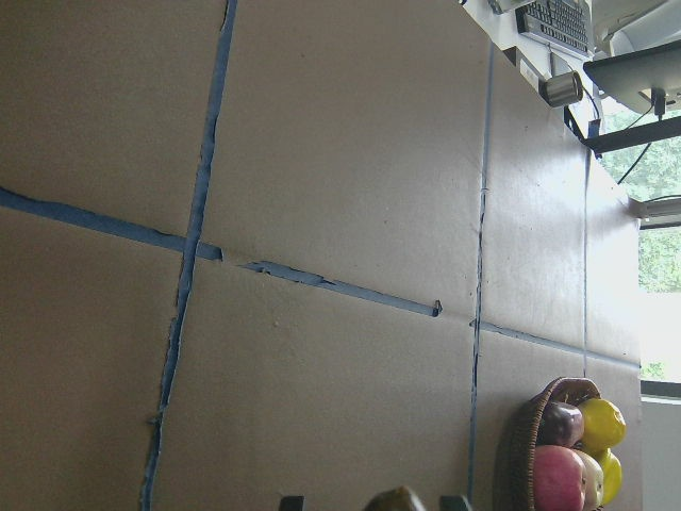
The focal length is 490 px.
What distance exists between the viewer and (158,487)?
0.30 m

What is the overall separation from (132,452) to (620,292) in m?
1.07

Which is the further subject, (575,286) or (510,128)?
(575,286)

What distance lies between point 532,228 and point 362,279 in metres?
0.40

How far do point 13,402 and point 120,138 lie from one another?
157 millimetres

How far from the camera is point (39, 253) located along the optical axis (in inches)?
10.31

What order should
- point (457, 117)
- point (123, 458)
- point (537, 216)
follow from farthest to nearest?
1. point (537, 216)
2. point (457, 117)
3. point (123, 458)

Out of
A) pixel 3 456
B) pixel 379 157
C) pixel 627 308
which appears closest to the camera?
pixel 3 456

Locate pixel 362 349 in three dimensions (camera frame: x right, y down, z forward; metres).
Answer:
(0.019, 0.082, 0.445)

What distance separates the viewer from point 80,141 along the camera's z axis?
281 mm

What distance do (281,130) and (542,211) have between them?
1.741 ft

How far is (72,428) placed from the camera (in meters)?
0.27

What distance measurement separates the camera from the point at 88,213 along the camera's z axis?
282 mm

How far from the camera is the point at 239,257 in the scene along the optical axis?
356mm

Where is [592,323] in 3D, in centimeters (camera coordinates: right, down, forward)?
(46.6, 12.0, 91.7)

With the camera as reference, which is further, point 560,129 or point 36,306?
point 560,129

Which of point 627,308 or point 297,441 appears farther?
point 627,308

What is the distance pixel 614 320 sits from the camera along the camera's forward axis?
1027 millimetres

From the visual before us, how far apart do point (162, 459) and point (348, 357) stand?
177 mm

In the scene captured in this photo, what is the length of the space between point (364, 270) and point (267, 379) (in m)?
0.14

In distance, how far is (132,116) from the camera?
12.01 inches

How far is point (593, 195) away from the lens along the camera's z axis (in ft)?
3.22

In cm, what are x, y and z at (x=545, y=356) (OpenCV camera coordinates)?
(30.9, 14.8, 74.8)
